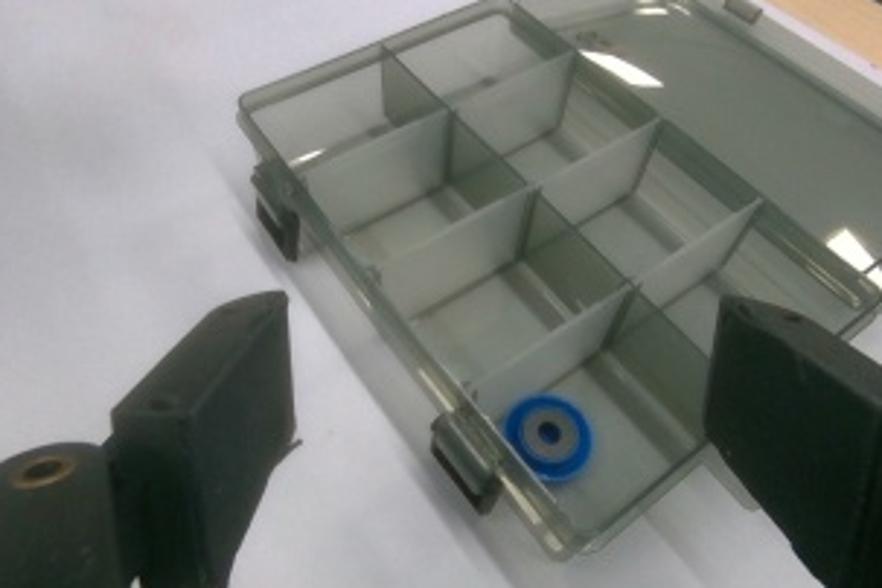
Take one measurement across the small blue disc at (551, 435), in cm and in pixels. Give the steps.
Physical span: about 2.8 cm
Opposite edges: (519, 403), (583, 466)
Span in the image = sqrt((583 - 519)^2 + (466 - 403)^2) = 90 px
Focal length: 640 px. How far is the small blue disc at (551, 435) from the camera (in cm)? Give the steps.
Depth = focal length * physical span / span in the image = 640 * 2.8 / 90 = 19.9 cm
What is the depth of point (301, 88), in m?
0.247
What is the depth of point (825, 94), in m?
0.310
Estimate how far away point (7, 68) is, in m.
0.308
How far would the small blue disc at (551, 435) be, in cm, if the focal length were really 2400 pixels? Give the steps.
Depth = focal length * physical span / span in the image = 2400 * 2.8 / 90 = 74.7 cm
